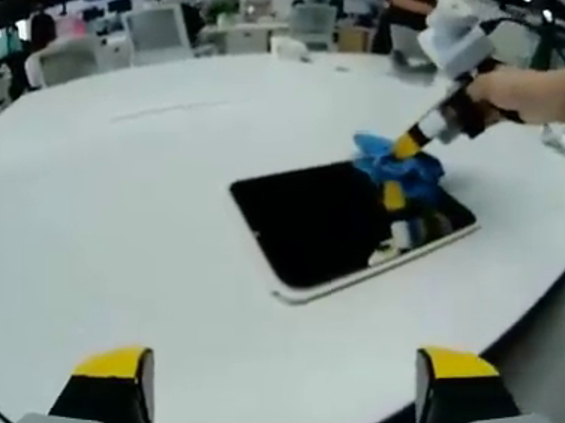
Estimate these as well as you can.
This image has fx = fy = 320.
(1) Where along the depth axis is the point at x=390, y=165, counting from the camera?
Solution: 0.346m
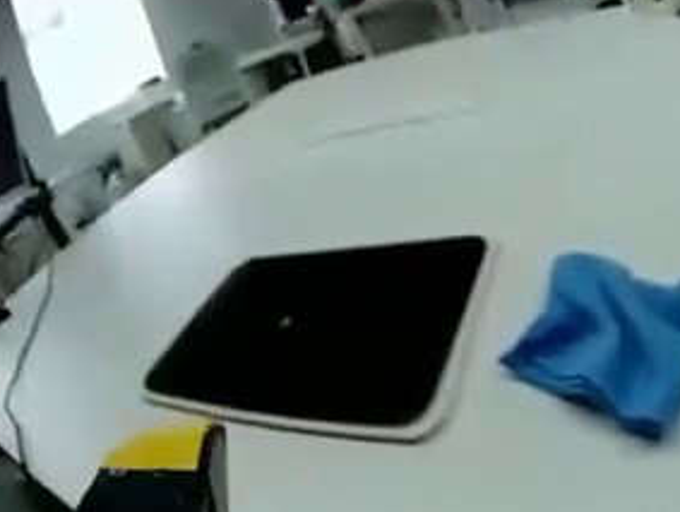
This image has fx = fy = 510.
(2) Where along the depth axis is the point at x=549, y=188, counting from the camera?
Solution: 0.348m
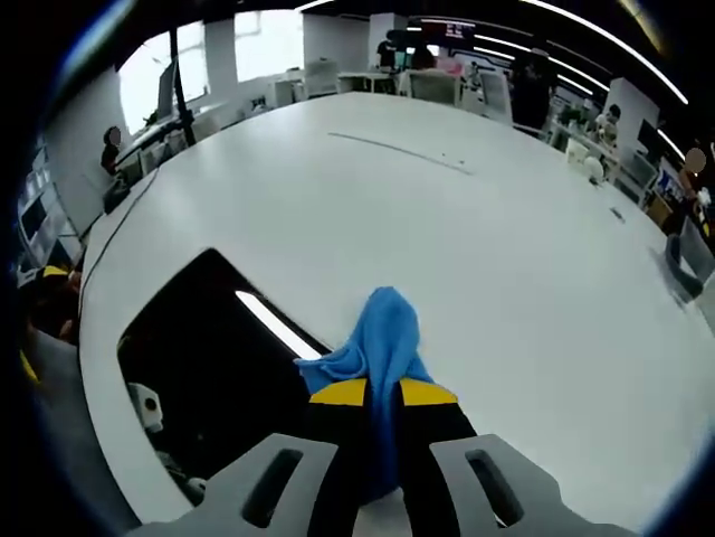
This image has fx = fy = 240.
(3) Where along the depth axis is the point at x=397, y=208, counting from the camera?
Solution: 0.233m
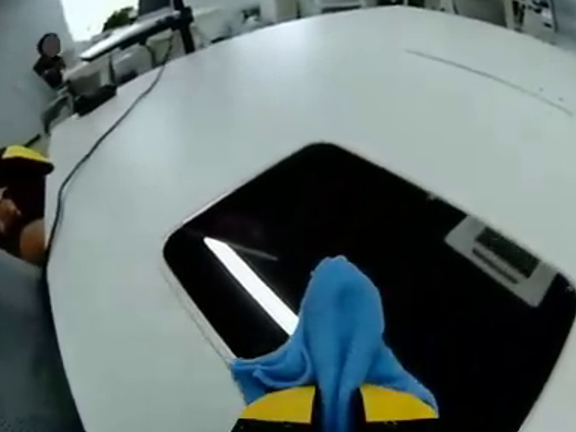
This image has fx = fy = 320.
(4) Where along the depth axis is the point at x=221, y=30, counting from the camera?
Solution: 4.092m
